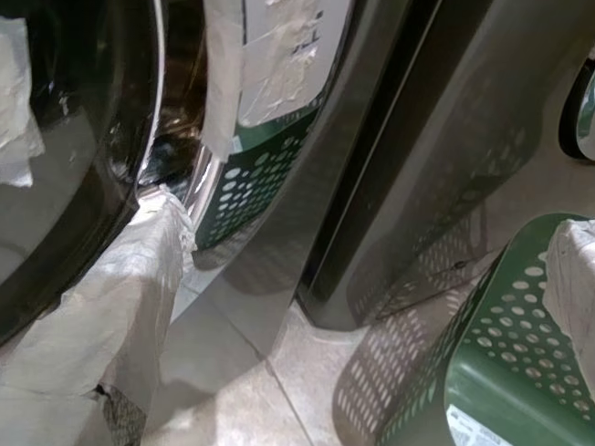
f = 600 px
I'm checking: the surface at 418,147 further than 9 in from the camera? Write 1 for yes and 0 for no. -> 1
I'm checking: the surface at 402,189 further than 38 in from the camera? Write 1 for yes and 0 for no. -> 0
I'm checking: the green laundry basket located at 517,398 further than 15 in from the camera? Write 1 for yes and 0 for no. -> 1
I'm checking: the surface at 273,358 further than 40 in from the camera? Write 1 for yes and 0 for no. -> 0
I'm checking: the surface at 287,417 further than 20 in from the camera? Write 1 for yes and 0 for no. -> 1
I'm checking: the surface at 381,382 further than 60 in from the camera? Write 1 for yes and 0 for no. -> 0
